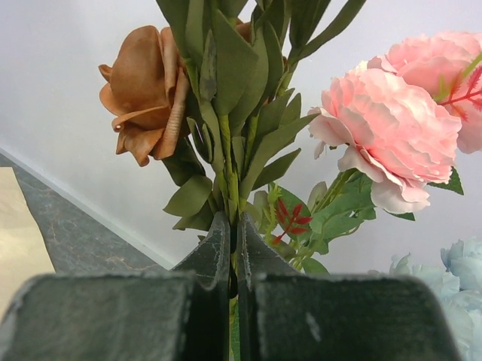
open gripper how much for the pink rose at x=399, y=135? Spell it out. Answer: Seven centimetres
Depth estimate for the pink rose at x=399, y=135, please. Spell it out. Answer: Thirteen centimetres
